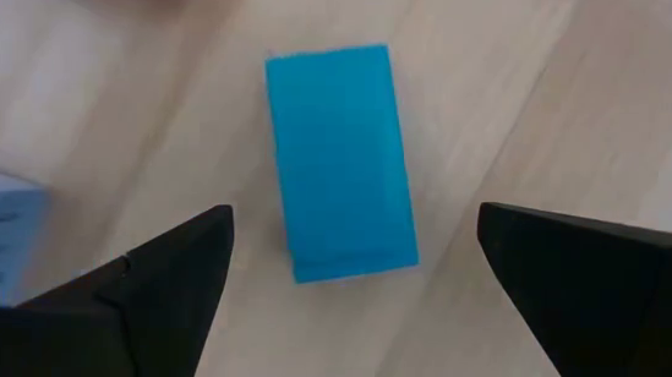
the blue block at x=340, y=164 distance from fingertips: 0.7 inches
